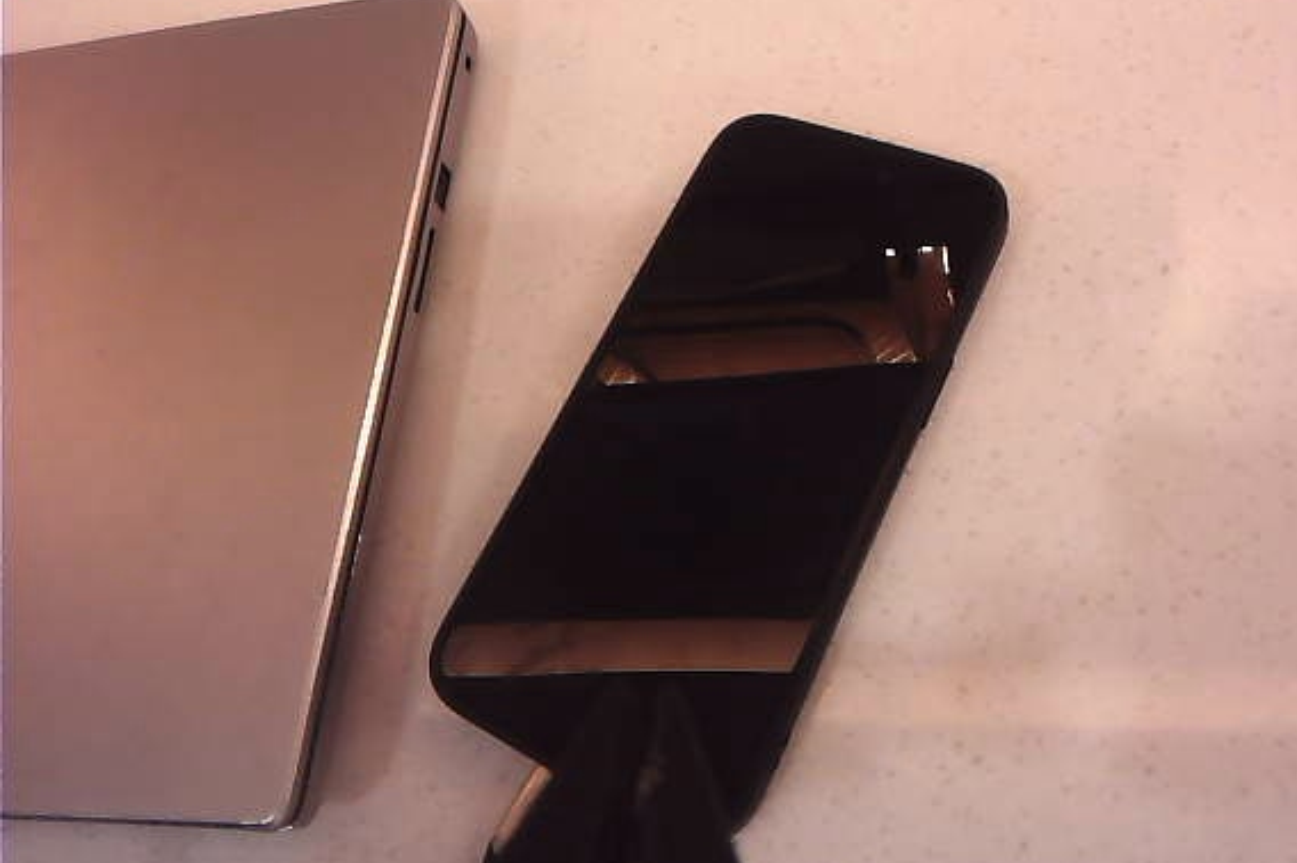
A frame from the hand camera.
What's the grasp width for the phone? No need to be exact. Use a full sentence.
In reality, the phone is 0.08 metres wide.
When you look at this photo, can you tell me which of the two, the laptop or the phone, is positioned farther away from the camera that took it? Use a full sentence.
Comparing how far the laptop and the phone are from the camera, the farther is the laptop.
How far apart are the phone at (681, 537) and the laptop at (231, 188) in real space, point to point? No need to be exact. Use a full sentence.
The real-world distance between the phone at (681, 537) and the laptop at (231, 188) is approximately 0.17 metres.
